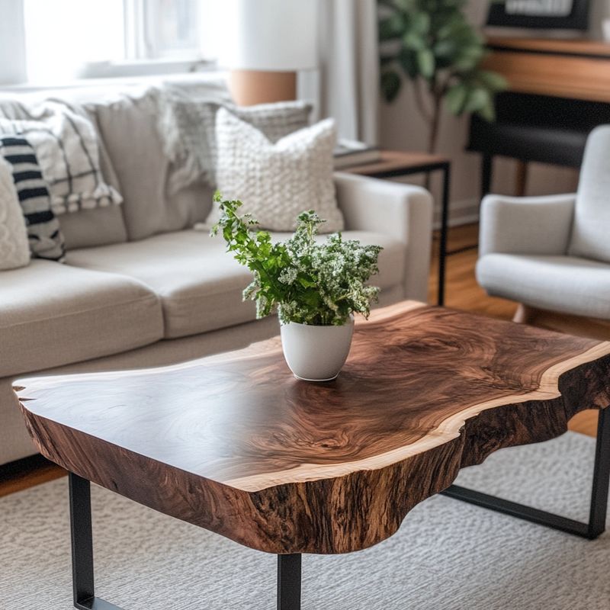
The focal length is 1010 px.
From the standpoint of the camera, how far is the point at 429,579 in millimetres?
2051

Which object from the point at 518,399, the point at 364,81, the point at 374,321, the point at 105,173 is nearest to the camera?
the point at 518,399

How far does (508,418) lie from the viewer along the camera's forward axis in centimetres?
181

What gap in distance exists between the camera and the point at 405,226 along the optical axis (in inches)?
131

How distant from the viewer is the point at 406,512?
1.56 metres

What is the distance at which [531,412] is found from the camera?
72.4 inches

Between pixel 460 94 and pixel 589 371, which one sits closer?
pixel 589 371

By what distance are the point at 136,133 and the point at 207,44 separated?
128 cm

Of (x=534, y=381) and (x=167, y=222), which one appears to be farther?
(x=167, y=222)

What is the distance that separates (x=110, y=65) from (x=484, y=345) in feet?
7.70

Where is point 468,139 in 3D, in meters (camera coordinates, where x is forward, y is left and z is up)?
(5.12, -0.83, 0.84)

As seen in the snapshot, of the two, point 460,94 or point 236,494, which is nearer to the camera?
point 236,494

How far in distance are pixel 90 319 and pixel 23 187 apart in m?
0.52

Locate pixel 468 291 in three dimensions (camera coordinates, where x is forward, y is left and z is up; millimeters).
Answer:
(4301, -698, 57)

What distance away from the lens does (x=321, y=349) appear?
73.9 inches

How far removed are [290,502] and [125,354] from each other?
1284 millimetres

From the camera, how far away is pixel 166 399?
180cm

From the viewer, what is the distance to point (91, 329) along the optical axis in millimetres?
2514

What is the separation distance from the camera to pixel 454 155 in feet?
18.2

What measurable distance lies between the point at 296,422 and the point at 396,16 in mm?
3390

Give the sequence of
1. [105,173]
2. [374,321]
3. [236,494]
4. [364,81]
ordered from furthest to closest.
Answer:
[364,81] > [105,173] > [374,321] > [236,494]

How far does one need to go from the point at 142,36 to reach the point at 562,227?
187cm

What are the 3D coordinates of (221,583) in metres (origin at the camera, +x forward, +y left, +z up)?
(2.01, 0.17, -0.56)
